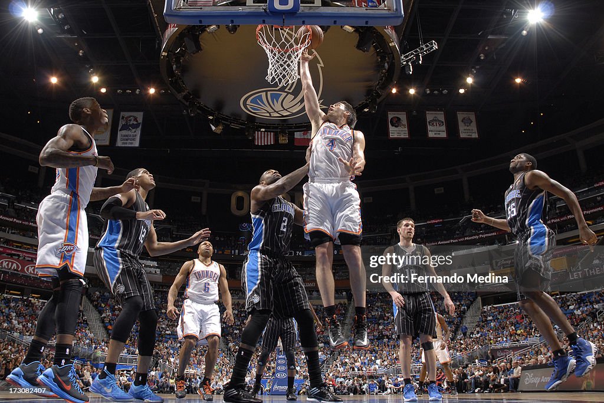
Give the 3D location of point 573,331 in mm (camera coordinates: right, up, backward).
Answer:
(2694, -1293, -4355)

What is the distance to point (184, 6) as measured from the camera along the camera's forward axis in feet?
16.1

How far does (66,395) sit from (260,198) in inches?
96.7

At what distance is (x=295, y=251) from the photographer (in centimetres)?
3209

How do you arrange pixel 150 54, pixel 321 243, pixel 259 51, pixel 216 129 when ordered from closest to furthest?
pixel 321 243 < pixel 259 51 < pixel 216 129 < pixel 150 54

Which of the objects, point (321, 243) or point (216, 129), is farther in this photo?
point (216, 129)

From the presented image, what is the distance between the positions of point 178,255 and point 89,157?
29089mm

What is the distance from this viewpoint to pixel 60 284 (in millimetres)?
3631

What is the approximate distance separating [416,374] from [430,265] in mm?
13046

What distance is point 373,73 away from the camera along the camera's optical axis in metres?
10.9

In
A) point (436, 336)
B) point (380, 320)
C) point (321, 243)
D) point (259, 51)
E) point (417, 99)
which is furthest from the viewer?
point (380, 320)

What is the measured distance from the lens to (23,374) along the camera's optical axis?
3.43 m

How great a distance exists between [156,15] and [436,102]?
15168 millimetres

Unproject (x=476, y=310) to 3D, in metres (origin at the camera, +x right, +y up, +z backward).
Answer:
(9.94, -6.22, -25.05)

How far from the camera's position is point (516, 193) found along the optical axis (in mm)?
4883

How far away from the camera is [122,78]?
19.4m

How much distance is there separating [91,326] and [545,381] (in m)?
21.3

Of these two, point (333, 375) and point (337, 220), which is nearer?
point (337, 220)

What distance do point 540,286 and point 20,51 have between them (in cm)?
2037

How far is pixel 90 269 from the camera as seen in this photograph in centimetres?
2650

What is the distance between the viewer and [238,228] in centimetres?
3322

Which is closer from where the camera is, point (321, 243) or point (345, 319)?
point (321, 243)

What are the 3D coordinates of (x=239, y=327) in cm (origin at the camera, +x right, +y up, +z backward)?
(-375, -749, -2619)
